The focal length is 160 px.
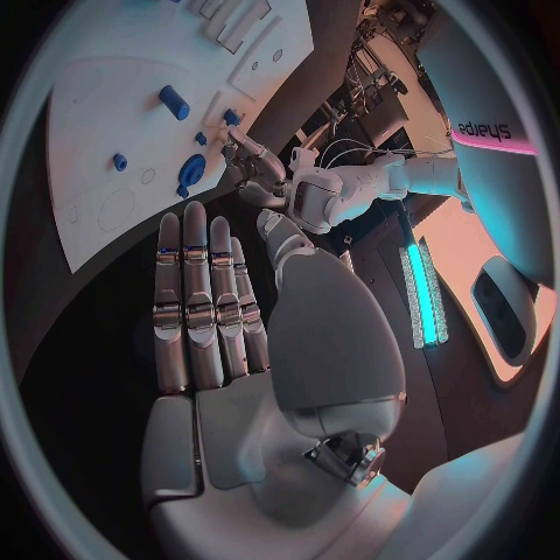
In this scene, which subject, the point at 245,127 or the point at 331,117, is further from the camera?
the point at 331,117

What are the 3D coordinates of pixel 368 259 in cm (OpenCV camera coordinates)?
(143.4, -24.7, 218.7)

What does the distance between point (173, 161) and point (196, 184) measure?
0.13 metres

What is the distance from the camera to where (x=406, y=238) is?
0.54m

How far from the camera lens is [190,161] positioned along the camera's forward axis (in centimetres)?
23.3

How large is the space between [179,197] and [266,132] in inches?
12.29

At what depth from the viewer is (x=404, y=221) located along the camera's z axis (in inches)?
22.32

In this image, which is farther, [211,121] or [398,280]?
[398,280]

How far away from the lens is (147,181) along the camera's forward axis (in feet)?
0.58

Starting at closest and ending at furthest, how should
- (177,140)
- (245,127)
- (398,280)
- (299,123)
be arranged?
(177,140)
(245,127)
(299,123)
(398,280)

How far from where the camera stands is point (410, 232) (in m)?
0.53

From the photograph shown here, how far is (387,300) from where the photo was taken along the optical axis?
1609 mm

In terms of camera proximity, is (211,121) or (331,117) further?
(331,117)

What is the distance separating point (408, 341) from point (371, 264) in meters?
1.11

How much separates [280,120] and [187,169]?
35.1 centimetres

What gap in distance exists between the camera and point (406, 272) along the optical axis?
1.683ft

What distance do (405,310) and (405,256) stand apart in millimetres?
1246

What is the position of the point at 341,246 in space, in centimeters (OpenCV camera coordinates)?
(133.5, -53.3, 301.2)

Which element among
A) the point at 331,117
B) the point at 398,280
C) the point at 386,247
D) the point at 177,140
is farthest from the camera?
the point at 386,247

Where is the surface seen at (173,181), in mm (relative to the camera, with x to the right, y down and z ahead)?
(-193, -149, 238)

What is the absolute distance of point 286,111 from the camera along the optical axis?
378mm

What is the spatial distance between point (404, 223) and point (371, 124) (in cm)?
100.0

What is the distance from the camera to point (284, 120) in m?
0.43
